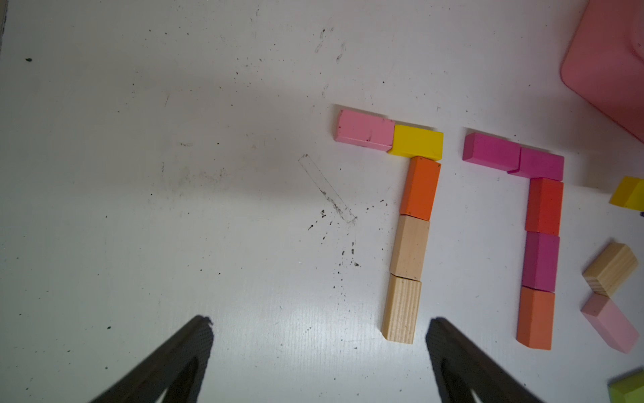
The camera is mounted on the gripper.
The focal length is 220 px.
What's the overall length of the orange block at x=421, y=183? 6.0 cm
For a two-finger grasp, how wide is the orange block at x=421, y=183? 3.2 cm
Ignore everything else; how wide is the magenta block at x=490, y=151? 3.2 cm
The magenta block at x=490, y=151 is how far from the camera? 25.2 cm
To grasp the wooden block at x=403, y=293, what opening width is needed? 3.3 cm
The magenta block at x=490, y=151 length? 6.3 cm
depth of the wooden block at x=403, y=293 23.2 cm
